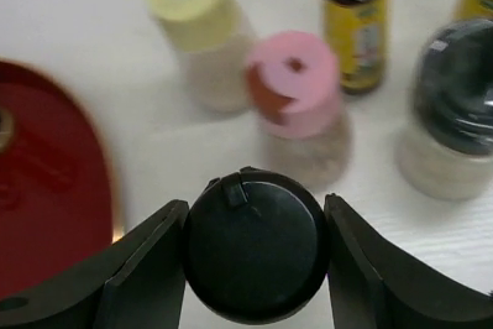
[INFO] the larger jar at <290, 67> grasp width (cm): 4.3
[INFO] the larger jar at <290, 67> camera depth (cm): 23.9
